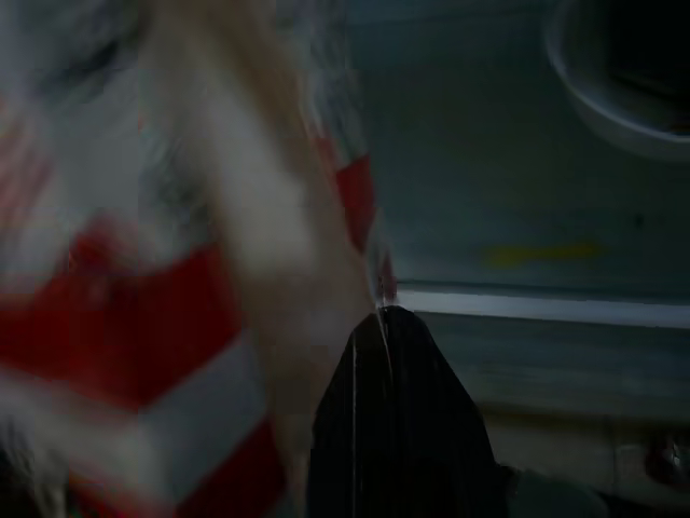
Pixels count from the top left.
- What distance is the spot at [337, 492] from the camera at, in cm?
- Its depth is about 6.4 cm.
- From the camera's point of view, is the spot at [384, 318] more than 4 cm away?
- Yes
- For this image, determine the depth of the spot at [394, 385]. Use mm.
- It's about 80 mm away.
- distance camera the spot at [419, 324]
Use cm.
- It's roughly 9.7 cm from the lens.
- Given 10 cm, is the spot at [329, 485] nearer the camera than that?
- Yes
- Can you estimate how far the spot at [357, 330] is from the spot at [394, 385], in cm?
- Estimated: 1.8 cm.
